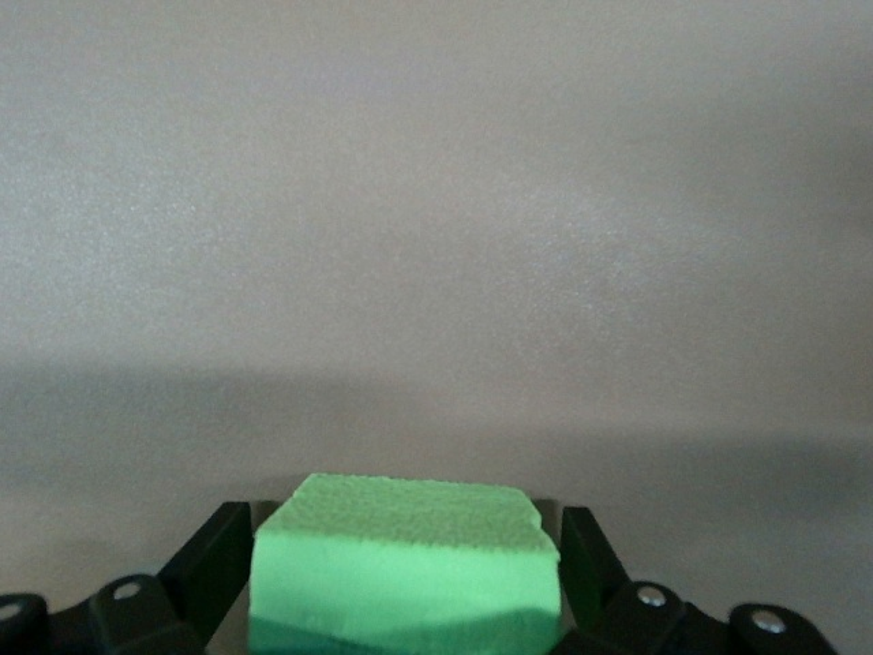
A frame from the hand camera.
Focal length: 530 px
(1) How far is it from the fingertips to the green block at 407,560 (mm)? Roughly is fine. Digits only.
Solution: 60
